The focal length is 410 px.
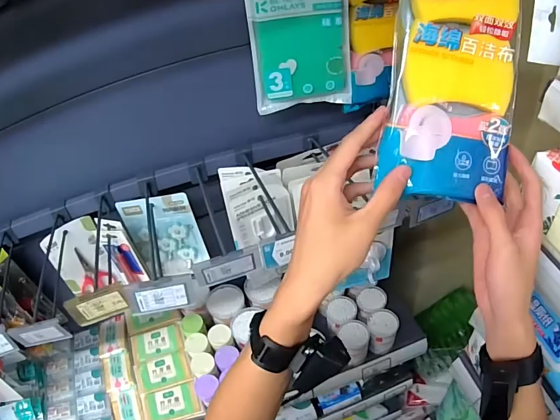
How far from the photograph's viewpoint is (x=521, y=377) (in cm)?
31.5

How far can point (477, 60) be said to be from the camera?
1.058 ft

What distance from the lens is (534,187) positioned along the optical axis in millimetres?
337

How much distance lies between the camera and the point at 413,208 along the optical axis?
519 millimetres

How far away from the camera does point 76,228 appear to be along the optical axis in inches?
24.27

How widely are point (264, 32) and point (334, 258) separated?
33.5 centimetres

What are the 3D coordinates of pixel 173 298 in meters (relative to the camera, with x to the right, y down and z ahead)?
(-0.126, 0.100, 0.458)

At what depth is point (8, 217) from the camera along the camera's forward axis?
579mm

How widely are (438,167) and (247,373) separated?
26.9 cm

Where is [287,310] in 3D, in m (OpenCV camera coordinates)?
(0.006, 0.090, 0.359)

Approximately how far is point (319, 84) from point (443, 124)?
0.868ft

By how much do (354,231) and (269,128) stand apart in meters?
0.355

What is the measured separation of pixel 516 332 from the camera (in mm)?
324

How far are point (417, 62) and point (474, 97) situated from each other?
61 millimetres

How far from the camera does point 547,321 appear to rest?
42.3cm

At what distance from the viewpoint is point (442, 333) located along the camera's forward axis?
3.596 feet

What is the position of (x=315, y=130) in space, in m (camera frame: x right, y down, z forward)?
(0.056, -0.130, 0.662)
